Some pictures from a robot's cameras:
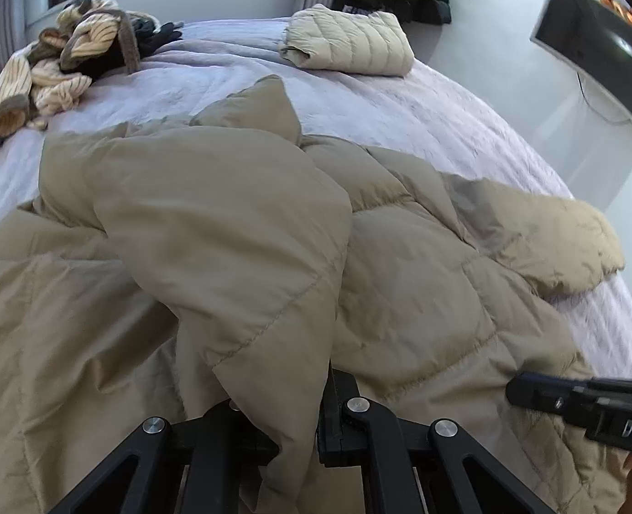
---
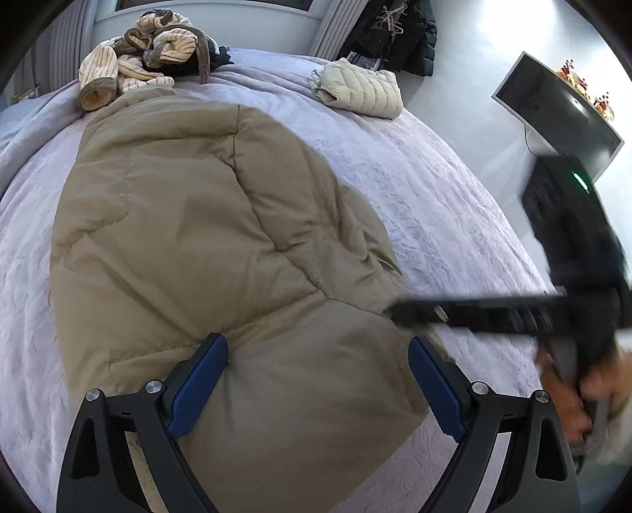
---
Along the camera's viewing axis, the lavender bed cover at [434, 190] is 0.47 m out.
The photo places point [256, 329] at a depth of 0.12 m.
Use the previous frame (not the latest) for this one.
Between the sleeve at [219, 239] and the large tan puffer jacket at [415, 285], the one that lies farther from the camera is the large tan puffer jacket.
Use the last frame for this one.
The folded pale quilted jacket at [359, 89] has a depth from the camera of 0.53 m.
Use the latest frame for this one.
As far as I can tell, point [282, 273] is 0.14 m from the camera.
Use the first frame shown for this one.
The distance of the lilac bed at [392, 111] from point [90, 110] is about 0.50 m.
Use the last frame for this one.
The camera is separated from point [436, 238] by 0.37 m.
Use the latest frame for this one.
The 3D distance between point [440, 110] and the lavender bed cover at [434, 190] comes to 1.23 m.
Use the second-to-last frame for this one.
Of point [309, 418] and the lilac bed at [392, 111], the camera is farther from the lilac bed at [392, 111].
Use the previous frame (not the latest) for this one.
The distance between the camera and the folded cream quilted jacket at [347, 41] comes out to 0.41 m.
